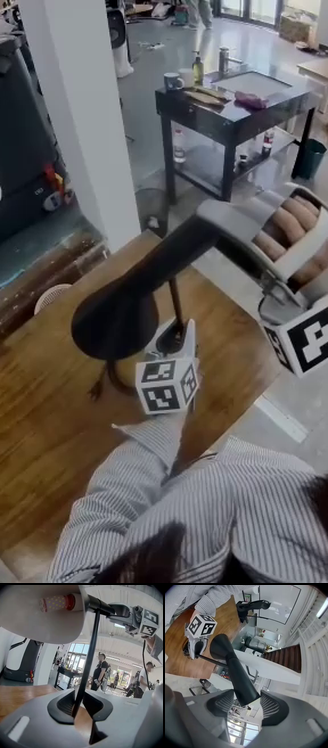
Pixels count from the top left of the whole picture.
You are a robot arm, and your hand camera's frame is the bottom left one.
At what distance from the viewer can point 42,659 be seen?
2.101ft

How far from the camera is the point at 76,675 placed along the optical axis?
1214 mm

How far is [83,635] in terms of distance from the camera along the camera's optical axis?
19.205ft

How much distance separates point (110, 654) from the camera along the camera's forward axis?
3.530 metres

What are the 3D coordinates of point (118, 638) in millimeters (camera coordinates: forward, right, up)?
(1686, 1668, 1263)

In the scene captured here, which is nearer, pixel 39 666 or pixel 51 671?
pixel 39 666

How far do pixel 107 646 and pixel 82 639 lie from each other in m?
4.098

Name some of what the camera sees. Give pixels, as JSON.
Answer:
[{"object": "thin upright pole", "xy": [87, 658]}]

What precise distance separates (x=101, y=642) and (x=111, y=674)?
12.572 feet

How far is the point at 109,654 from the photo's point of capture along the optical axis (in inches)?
139.74

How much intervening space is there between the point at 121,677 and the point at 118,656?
2903 mm

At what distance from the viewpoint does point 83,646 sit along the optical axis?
6788 millimetres

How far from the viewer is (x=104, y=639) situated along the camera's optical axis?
2.407m

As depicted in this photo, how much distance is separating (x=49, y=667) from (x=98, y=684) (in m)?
1.311

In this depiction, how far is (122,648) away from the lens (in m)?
2.471

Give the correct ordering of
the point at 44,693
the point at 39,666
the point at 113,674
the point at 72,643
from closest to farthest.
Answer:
1. the point at 44,693
2. the point at 39,666
3. the point at 113,674
4. the point at 72,643

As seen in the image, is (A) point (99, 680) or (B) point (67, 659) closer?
(A) point (99, 680)

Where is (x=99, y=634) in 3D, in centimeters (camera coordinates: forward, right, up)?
(200.1, 89.4, 152.8)
